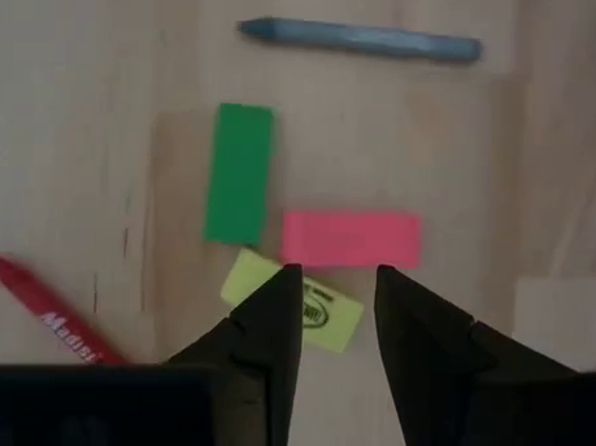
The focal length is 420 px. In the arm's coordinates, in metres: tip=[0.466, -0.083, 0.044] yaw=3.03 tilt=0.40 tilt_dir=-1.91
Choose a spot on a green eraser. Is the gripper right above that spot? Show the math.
Green eraser: pixel (239, 174)
Going straight down, the gripper lands at: (322, 273)
Offset right in the image ≈ -0.030 m
Offset up in the image ≈ 0.036 m
Image right, in the arm's axes = (cos(yaw), sin(yaw)) = (cos(3.03), sin(3.03)) = (-0.994, 0.111)
Image up, in the arm's axes = (-sin(yaw), cos(yaw)) = (-0.111, -0.994)
Move = offset right × image right + offset up × image up = -0.030 × (-0.994, 0.111) + 0.036 × (-0.111, -0.994) = (0.026, -0.039) m
Target = tip + move = (0.466, -0.083) + (0.026, -0.039) = (0.492, -0.122) m
Length of the move = √(0.026² + (-0.039)²) = 0.047 m
Lined up (within 0.02 m)? 0.047 ≥ 0.02, so no
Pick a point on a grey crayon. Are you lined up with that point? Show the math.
Grey crayon: pixel (362, 38)
Going straight down, the gripper lands at: (322, 273)
Offset right in the image ≈ 0.014 m
Offset up in the image ≈ 0.086 m
Image right, in the arm's axes = (cos(yaw), sin(yaw)) = (cos(3.03), sin(3.03)) = (-0.994, 0.111)
Image up, in the arm's axes = (-sin(yaw), cos(yaw)) = (-0.111, -0.994)
Move = offset right × image right + offset up × image up = 0.014 × (-0.994, 0.111) + 0.086 × (-0.111, -0.994) = (-0.023, -0.084) m
Target = tip + move = (0.466, -0.083) + (-0.023, -0.084) = (0.443, -0.167) m
Length of the move = √((-0.023)² + (-0.084)²) = 0.087 m
Lined up (within 0.02 m)? 0.087 ≥ 0.02, so no
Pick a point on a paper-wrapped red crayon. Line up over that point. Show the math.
Paper-wrapped red crayon: pixel (48, 311)
Going straight down, the gripper lands at: (322, 273)
Offset right in the image ≈ -0.095 m
Offset up in the image ≈ -0.012 m
Image right, in the arm's axes = (cos(yaw), sin(yaw)) = (cos(3.03), sin(3.03)) = (-0.994, 0.111)
Image up, in the arm's axes = (-sin(yaw), cos(yaw)) = (-0.111, -0.994)
Move = offset right × image right + offset up × image up = -0.095 × (-0.994, 0.111) + (-0.012) × (-0.111, -0.994) = (0.096, 0.001) m
Target = tip + move = (0.466, -0.083) + (0.096, 0.001) = (0.562, -0.082) m
Length of the move = √(0.096² + 0.001²) = 0.096 m
Lined up to begin with (within 0.02 m)? 0.096 ≥ 0.02, so no
